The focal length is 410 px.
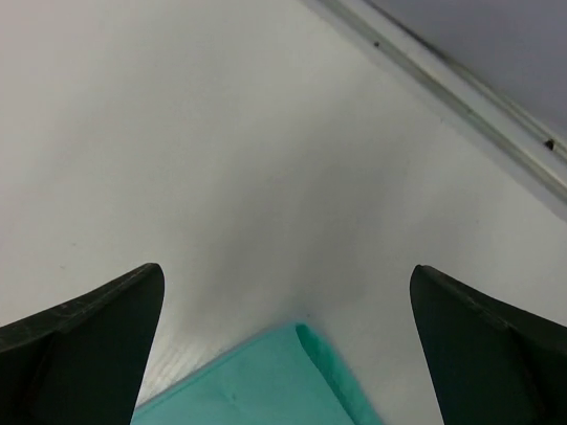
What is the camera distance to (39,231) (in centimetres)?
21.3

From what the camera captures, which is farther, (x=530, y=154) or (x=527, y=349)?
(x=530, y=154)

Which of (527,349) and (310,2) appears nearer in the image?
(527,349)

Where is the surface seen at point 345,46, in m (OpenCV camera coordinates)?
(0.035, -0.093, 0.230)

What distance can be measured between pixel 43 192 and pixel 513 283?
0.26m

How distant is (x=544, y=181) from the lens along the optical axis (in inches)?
9.02

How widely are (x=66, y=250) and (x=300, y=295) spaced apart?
0.404ft

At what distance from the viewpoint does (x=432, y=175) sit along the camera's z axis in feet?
0.74

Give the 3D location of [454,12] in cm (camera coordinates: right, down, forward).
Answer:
(9.8, -11.5, 23.4)

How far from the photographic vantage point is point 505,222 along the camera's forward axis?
0.22 m

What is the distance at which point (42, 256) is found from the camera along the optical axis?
0.21m

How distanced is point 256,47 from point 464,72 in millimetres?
120

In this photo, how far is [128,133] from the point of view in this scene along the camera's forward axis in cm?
22.0

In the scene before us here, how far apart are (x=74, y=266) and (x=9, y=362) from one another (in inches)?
6.08

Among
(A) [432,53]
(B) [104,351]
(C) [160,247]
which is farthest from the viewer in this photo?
(A) [432,53]

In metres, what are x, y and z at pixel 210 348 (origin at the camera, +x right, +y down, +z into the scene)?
(-0.038, 0.069, 0.210)

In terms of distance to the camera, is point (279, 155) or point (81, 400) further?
point (279, 155)

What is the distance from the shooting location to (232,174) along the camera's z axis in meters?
0.22

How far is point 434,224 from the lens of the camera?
0.22 meters

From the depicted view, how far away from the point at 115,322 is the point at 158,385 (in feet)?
0.38

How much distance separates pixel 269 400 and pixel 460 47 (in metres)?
0.23

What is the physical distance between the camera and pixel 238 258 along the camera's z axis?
216 millimetres

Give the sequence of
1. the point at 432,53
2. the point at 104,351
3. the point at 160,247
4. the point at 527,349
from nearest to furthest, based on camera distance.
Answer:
the point at 527,349 → the point at 104,351 → the point at 160,247 → the point at 432,53
